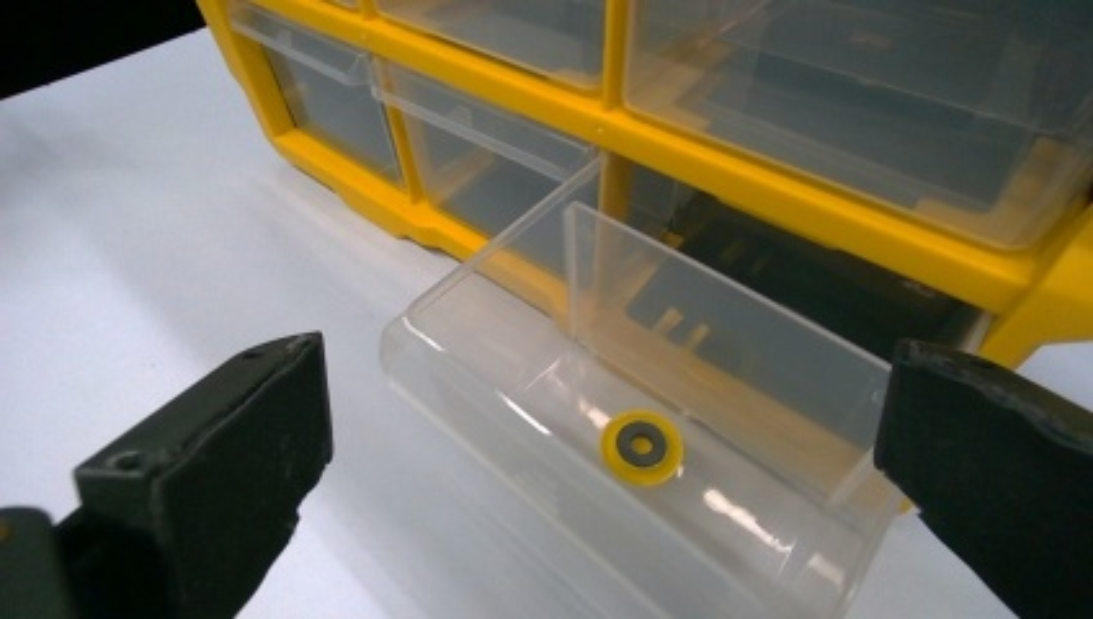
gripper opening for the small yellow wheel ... 3 centimetres.
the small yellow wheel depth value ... 21 centimetres.
